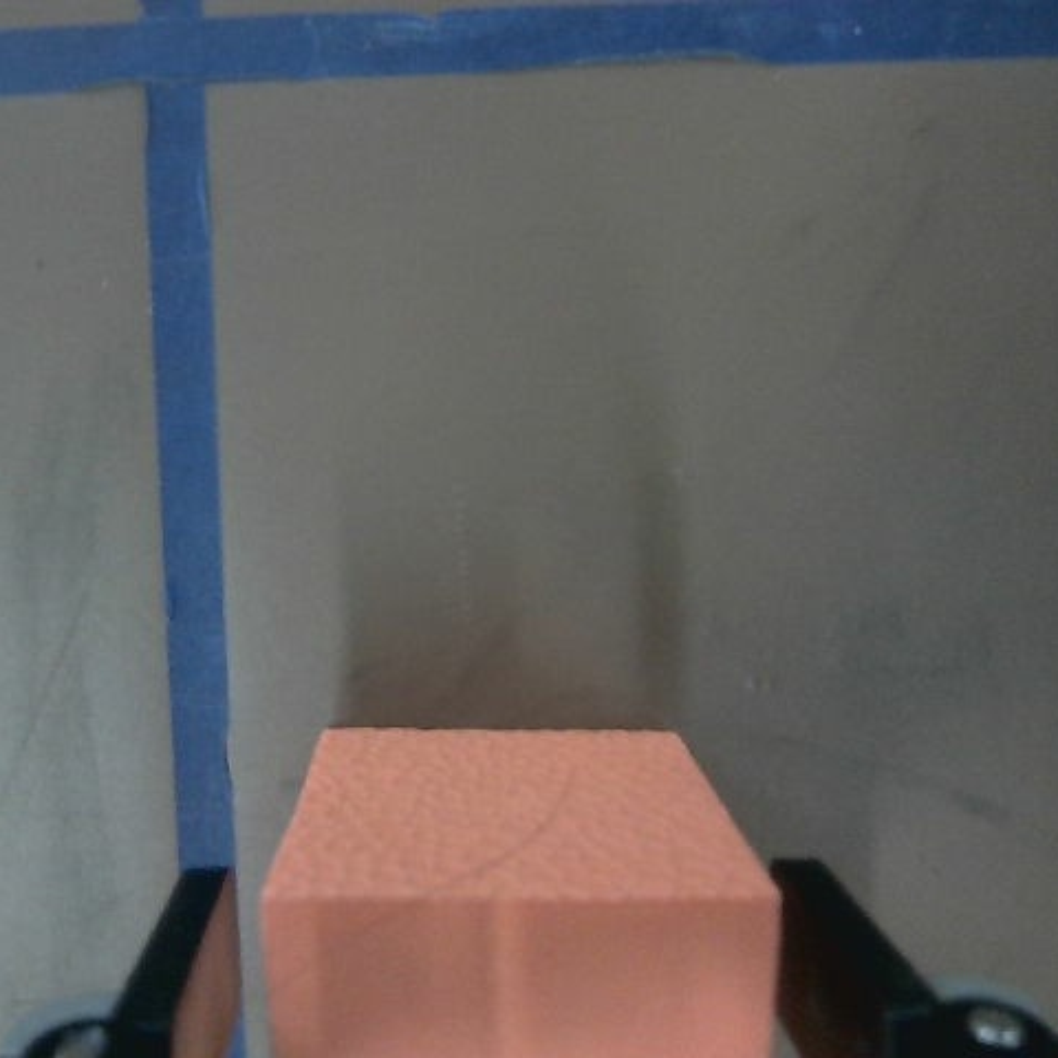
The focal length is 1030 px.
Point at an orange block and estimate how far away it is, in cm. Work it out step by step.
Location: (488, 893)
Opposite edges: (265, 893), (776, 893)
Apparent size = 776 − 265 = 511 px
Real size ≈ 5.8 cm
Distance from the camera = focal length × real size ÷ apparent size = 1030 × 5.8 ÷ 511 = 11.7 cm
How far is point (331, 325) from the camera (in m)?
0.17
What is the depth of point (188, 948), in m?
0.12
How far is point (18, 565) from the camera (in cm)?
17.3
